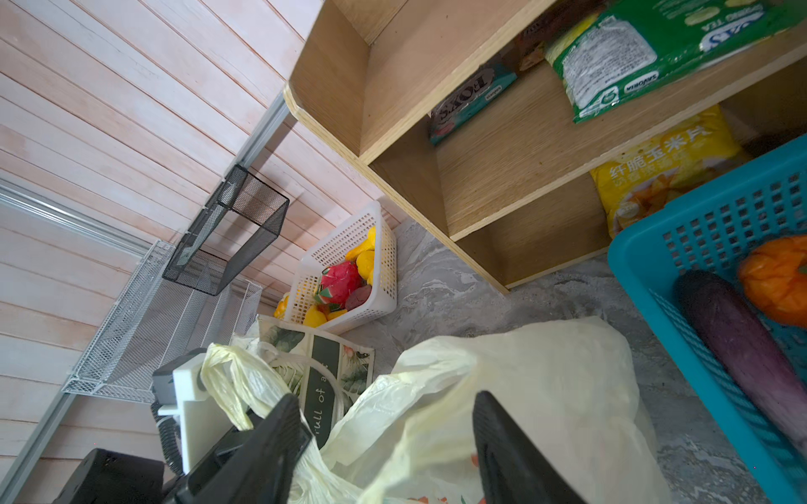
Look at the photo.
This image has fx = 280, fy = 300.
Fill the blank with right or left so the sentence is incorrect for the camera view: 'The gripper is not to the ___ of the long purple eggplant at (x=718, y=313).'
Left.
In a left-right flipped copy of this image, is the long purple eggplant at (x=718, y=313) to the left or right of the gripper?
Left.
